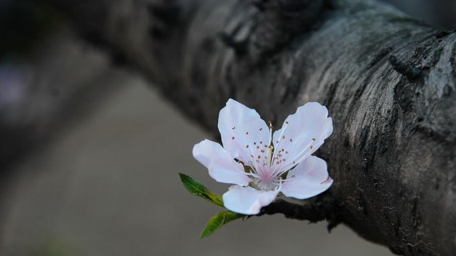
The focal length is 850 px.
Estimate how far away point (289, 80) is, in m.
0.271
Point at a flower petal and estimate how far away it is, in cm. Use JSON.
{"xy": [301, 135], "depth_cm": 21.7}
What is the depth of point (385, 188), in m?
0.206
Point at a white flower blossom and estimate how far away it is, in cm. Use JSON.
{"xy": [267, 156], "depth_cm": 22.1}
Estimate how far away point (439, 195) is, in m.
0.190
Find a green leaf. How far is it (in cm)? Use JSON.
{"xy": [220, 221], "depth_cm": 20.7}
